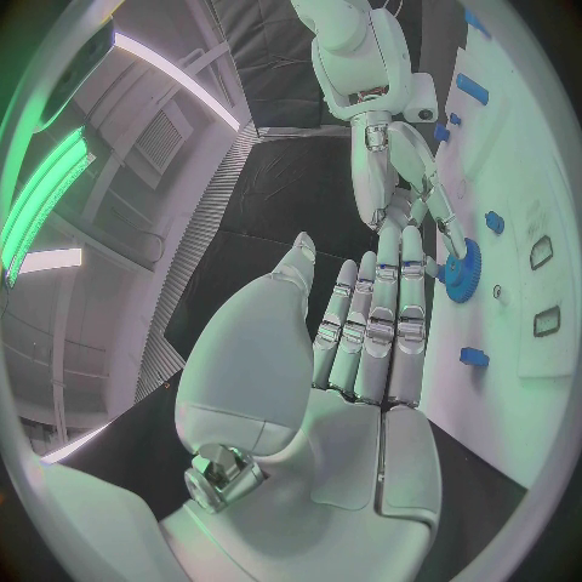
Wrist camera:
1. the depth at point x=175, y=289? Tell me briefly.
About 48.0 inches from the camera.
2. Camera-wise, point x=327, y=266 or point x=249, y=269, which is closer? Answer in a sentence.
Point x=327, y=266 sits closer.
3. Tell me the distance from the viewpoint to point x=261, y=133. Tell me briefly.
About 49.6 inches.
4. Would point x=172, y=229 be more than 20 inches from the camera in this shot? (Y/N)
Y.
5. What depth would a depth sensor at the camera report for point x=283, y=136? Tell me briefly.
44.0 inches.
6. I need the actual distance from point x=200, y=280 to point x=327, y=266, not the on-screen one. Tell me briefly.
Just about 33.8 inches.
7. Guess how far point x=200, y=280 is from the lens. Tell me briefly.
Roughly 40.7 inches.
